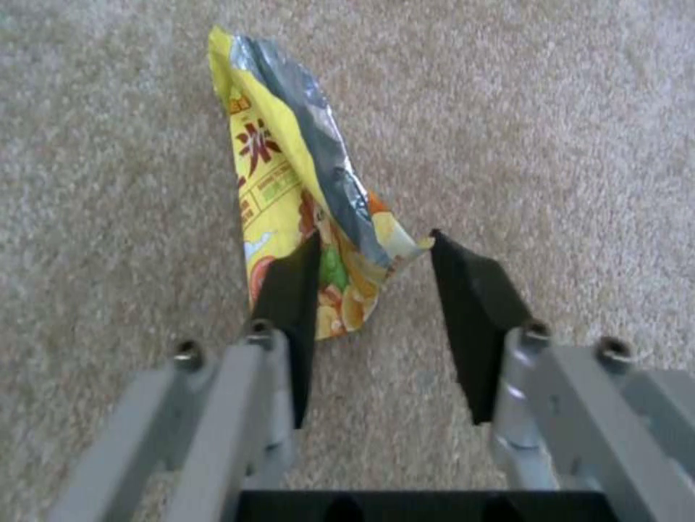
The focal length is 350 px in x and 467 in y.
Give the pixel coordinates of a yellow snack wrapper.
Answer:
(304,189)

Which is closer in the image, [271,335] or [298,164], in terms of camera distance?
[271,335]

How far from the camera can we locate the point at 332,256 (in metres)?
0.138

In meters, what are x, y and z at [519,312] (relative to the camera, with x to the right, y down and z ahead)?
(0.044, 0.010, 0.092)

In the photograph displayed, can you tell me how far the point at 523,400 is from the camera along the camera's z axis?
83 mm

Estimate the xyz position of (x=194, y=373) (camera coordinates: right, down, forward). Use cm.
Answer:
(-3.6, 1.9, 8.1)

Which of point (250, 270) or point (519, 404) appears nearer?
point (519, 404)

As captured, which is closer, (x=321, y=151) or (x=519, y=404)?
(x=519, y=404)

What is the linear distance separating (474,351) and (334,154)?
0.069 meters

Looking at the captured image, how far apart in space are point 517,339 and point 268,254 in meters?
0.093

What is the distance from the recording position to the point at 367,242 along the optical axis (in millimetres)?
123

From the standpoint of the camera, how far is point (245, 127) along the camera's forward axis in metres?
0.148

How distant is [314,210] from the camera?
139 millimetres

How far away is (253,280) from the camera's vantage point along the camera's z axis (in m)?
0.141

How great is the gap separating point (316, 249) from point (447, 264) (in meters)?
0.045

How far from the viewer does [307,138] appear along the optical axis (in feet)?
0.416

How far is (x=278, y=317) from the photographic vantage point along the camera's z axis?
90 mm
